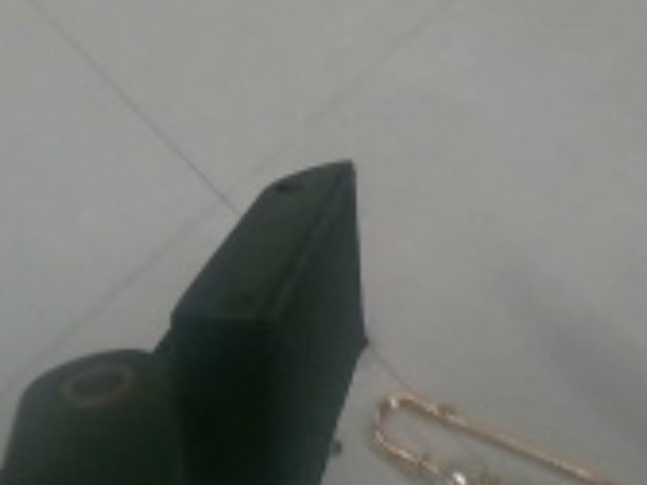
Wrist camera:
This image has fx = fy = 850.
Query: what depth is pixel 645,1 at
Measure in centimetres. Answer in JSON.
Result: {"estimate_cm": 16.3}
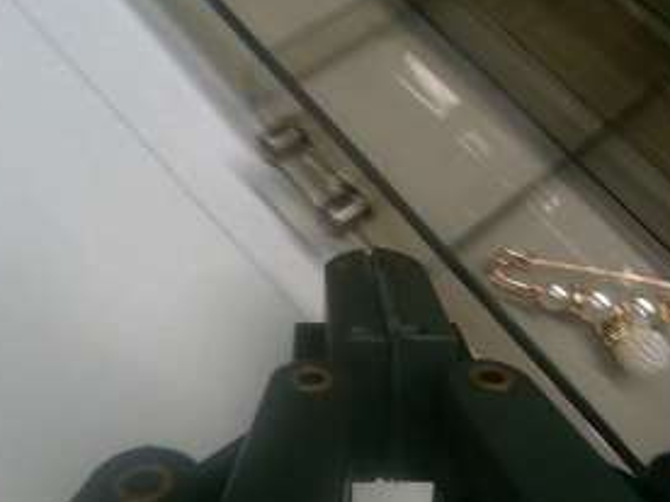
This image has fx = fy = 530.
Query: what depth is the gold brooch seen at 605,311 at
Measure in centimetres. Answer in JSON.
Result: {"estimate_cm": 14.2}
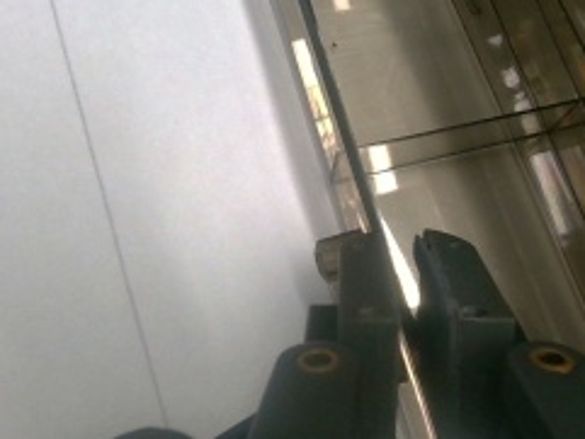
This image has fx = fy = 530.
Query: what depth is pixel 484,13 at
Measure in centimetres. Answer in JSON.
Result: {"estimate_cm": 15.7}
